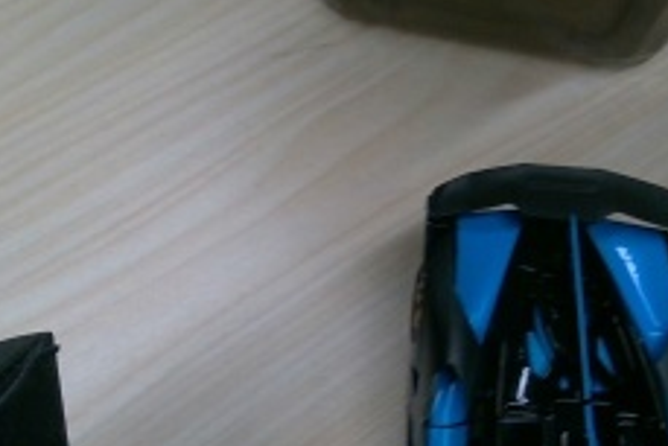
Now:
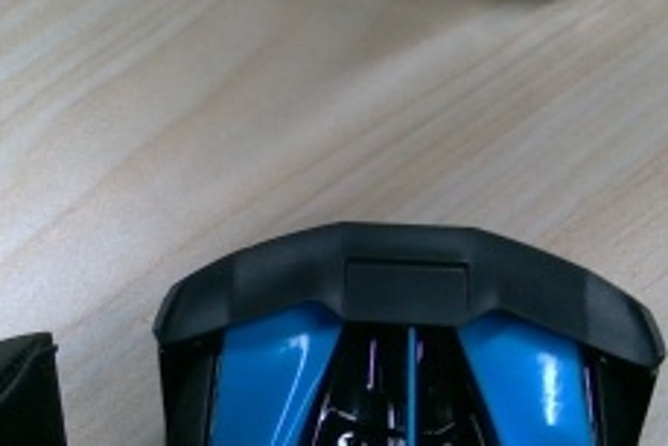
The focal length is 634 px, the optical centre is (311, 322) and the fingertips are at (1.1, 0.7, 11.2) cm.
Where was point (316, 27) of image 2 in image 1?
[471, 80]
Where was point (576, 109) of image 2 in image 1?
[643, 133]
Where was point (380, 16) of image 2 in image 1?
[512, 74]
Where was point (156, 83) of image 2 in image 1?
[368, 108]
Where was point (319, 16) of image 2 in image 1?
[472, 73]
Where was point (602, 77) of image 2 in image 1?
[659, 115]
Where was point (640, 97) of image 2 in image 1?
out of view
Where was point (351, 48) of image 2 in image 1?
[493, 92]
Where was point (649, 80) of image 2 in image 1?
out of view
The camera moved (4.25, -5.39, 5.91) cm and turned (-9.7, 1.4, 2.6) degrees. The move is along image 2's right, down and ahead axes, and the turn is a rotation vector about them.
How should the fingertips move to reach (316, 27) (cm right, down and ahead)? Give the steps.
Same point in image 1: (471, 80)
Lens distortion: small
Corrected for the turn = (471, 80) rotated by (9.7, -1.4, -2.6) degrees = (453, -58)
Disparity in x = 453 − 316 = 137 px
Pixels from centre = 453 − 311 = 142 px
Depth = (focal length × move right − pixels from centre × move ahead) ÷ disparity = (634 × 4.25 − 142 × 5.91) ÷ 137 = (2694.5 − 839.22) ÷ 137 = 1855.28 ÷ 137 = 13.5 cm
Right of the camera = (x − centre x) × depth ÷ focal length = (316 − 311) × 13.5 ÷ 634 = 0.1 cm
Down from the camera = (y − centre y) × depth ÷ focal length = (27 − 322) × 13.5 ÷ 634 = -6.3 cm
From the fingertips = (right, down, depth) − fingertips = (0.1, -6.3, 13.5) − (1.1, 0.7, 11.2) = (-1.0, -7.0, 2.3) cm
Would the fingertips close on that exact spot? no
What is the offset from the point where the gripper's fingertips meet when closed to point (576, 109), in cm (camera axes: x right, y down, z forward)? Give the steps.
Same point in image 1: (643, 133)
Lens distortion: small
Corrected for the turn = (643, 133) rotated by (9.7, -1.4, -2.6) degrees = (634, -4)
Disparity in y = -4 − 109 = -113 px
Pixels from centre = -4 − 322 = -326 px
Depth = (focal length × move down − pixels from centre × move ahead) ÷ disparity = (634 × (-5.39) − (-326) × 5.91) ÷ (-113) = (-3417.26 − (-1926.66)) ÷ (-113) = -1490.6 ÷ (-113) = 13.2 cm
Right of the camera = (x − centre x) × depth ÷ focal length = (576 − 311) × 13.2 ÷ 634 = 5.5 cm
Down from the camera = (y − centre y) × depth ÷ focal length = (109 − 322) × 13.2 ÷ 634 = -4.4 cm
From the fingertips = (right, down, depth) − fingertips = (5.5, -4.4, 13.2) − (1.1, 0.7, 11.2) = (4.4, -5.1, 2.0) cm
Would the fingertips close on that exact spot? no
